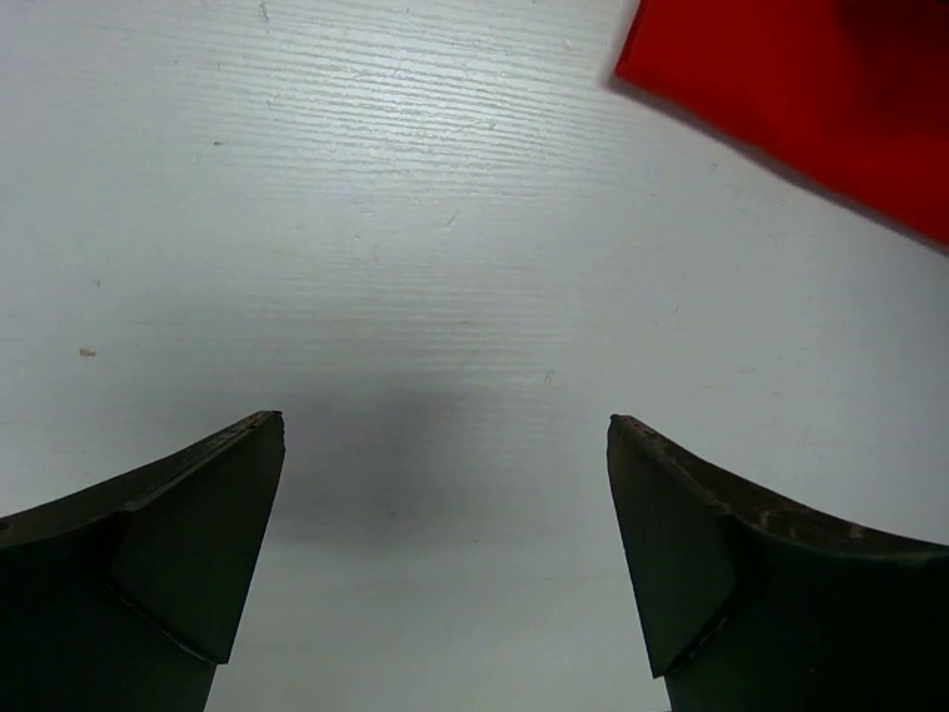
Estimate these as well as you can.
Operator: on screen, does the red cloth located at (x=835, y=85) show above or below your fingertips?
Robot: In the image, the red cloth located at (x=835, y=85) is above the fingertips.
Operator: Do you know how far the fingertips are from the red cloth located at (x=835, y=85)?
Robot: 23.9cm from the fingertips.
